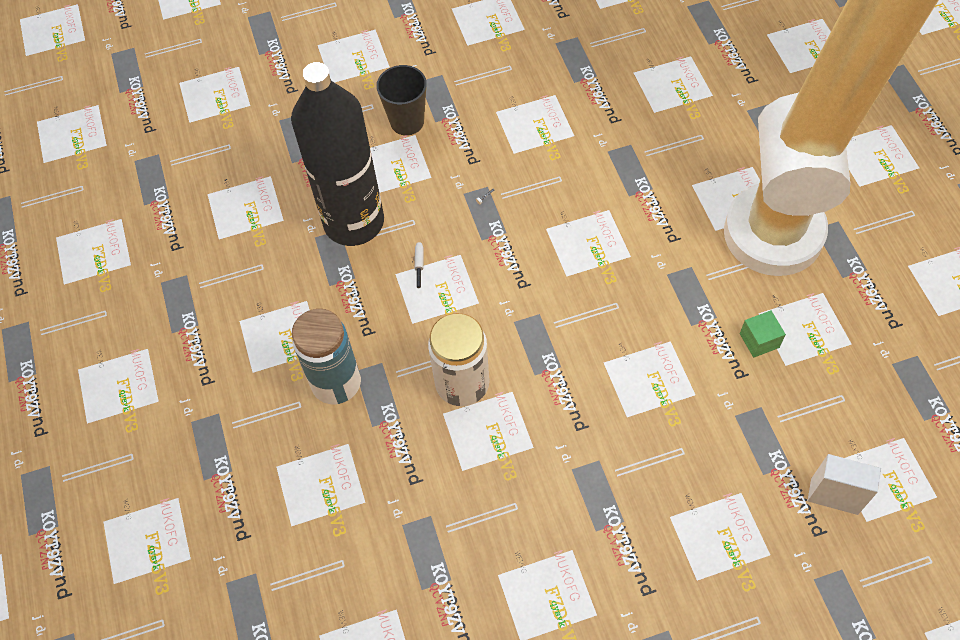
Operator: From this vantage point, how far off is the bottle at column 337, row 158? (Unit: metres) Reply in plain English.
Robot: Somewhere near 1.3 meters.
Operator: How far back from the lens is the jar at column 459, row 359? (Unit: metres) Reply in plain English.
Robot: Roughly 1.3 meters from the viewpoint.
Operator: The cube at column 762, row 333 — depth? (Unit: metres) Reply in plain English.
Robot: Around 1.4 meters.
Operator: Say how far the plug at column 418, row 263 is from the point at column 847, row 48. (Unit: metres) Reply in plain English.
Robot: About 0.6 meters, straight-line.
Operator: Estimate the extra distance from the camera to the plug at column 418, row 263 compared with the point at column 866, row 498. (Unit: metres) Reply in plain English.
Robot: By about 0.2 meters.
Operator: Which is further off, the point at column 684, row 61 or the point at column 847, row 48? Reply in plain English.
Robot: The point at column 684, row 61 is farther.
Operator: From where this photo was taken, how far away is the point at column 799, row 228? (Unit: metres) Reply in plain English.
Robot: I'd say 1.4 meters.
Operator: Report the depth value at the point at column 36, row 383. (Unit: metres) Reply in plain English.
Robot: Its depth is about 1.4 meters.
